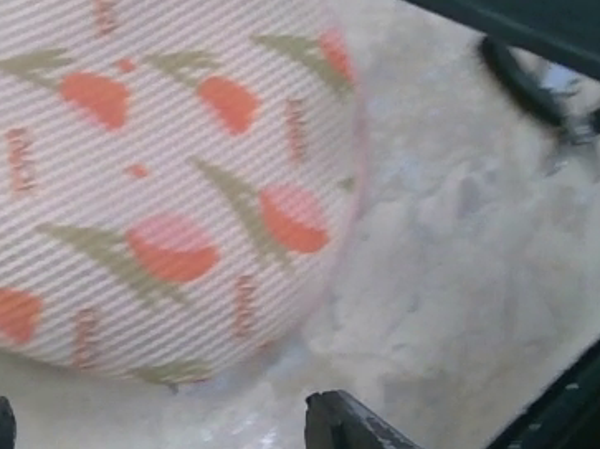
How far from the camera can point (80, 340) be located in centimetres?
20.3

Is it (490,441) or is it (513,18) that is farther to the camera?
(490,441)

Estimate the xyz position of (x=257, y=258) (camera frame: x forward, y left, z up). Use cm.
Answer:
(23.3, 1.5, -1.1)

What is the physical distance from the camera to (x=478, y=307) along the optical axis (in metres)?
0.34

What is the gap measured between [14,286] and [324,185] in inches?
4.37

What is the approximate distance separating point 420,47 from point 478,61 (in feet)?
0.12

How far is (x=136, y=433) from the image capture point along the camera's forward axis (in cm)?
24.4

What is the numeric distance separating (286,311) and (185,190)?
5.3 cm

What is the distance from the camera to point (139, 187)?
218mm

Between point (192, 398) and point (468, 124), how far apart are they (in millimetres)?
194

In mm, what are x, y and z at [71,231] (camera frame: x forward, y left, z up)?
(202, 67, -2)

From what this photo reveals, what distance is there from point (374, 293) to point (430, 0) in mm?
188

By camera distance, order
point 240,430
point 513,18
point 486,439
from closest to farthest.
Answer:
point 513,18 < point 240,430 < point 486,439

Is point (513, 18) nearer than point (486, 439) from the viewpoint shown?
Yes

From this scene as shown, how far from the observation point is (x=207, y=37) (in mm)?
239

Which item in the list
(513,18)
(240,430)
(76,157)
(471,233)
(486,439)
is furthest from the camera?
(471,233)

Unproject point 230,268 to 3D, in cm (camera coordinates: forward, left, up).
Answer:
(22.8, 2.3, -1.4)

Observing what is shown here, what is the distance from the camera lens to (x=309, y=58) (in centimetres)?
25.3

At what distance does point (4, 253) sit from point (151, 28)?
89 millimetres

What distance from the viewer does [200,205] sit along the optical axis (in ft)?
0.74

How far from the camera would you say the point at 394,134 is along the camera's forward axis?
1.105 feet

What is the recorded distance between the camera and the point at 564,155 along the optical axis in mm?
390

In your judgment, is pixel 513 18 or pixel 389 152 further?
pixel 389 152
